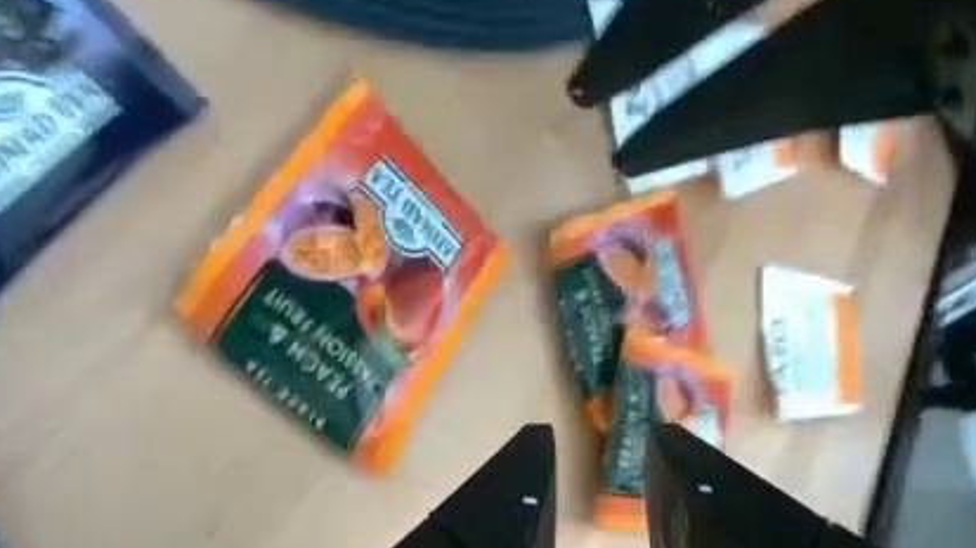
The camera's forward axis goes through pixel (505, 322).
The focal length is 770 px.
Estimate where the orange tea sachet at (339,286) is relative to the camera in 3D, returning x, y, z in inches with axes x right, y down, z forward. (-1.5, -0.3, 7.1)
